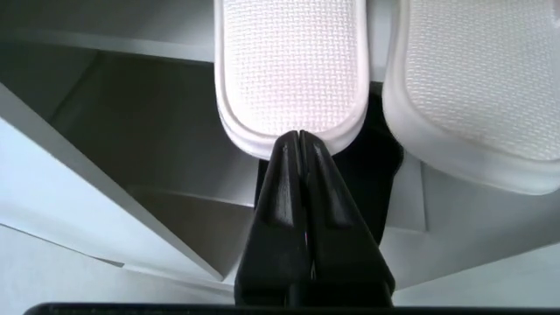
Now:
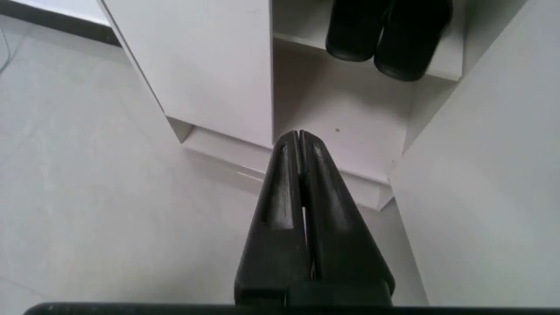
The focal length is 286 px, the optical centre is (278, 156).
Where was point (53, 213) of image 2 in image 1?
out of view
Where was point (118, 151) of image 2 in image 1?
[55, 276]
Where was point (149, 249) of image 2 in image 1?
out of view
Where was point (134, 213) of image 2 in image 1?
out of view
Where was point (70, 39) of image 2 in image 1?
out of view
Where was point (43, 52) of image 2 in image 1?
out of view
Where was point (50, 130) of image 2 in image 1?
out of view
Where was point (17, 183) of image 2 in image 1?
out of view
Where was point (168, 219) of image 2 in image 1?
out of view
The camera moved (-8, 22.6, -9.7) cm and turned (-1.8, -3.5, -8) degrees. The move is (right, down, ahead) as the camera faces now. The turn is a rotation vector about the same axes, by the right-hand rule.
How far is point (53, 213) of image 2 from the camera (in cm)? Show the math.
In image 1: out of view, so can't triangulate
Estimated depth ≈ 79.2 cm
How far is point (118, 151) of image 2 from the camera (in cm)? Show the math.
In image 1: (55, 276)
Lens distortion: small
With the camera's turn undone = (55, 276) rotated by (1.8, 3.5, 8) degrees = (71, 231)
Shift in y = 231 - 151 = 80 px
Pixels from centre = 231 - 156 = 75 px
Depth = (focal length * move down - pixels from centre * move ahead) / shift = (286 * 22.6 - 75 * (-9.7)) / 80 = (6463.6 - (-727.5)) / 80 = 7191.1 / 80 = 89.9 cm
